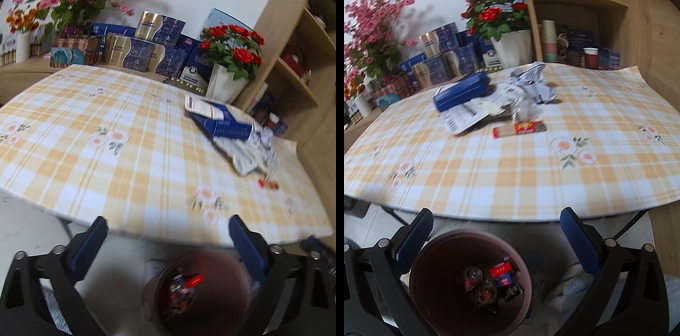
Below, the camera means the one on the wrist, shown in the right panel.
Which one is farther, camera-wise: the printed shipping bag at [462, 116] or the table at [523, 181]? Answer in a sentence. That's the printed shipping bag.
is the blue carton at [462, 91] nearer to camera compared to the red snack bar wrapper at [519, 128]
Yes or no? no
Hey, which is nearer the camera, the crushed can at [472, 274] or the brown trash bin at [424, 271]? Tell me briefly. The brown trash bin, I think.
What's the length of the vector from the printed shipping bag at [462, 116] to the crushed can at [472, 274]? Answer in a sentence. That's roughly 393 millimeters.
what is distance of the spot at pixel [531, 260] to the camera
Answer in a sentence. It's 546 millimeters away.
